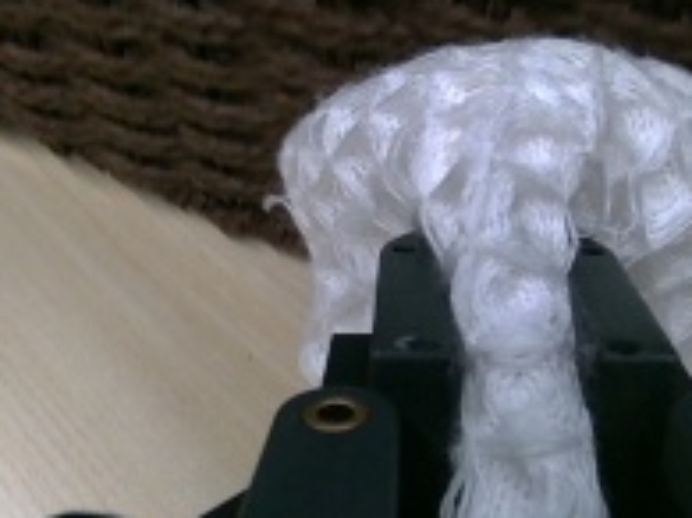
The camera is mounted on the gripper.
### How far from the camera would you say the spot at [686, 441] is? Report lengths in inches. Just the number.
2.5

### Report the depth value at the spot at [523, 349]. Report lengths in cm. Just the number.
7.9

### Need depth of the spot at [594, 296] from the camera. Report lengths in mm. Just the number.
84

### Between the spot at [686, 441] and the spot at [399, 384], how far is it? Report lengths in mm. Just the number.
27

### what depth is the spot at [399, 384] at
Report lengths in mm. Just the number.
76

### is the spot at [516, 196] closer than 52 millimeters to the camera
nope

